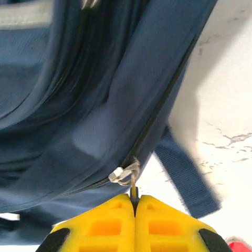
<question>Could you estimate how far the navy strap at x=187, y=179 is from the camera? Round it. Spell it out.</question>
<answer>sixteen centimetres</answer>
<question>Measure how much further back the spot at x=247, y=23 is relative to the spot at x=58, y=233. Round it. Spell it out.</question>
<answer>seven centimetres</answer>
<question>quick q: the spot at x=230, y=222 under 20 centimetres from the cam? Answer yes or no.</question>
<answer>yes</answer>
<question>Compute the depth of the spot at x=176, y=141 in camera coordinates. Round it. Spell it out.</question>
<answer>sixteen centimetres</answer>
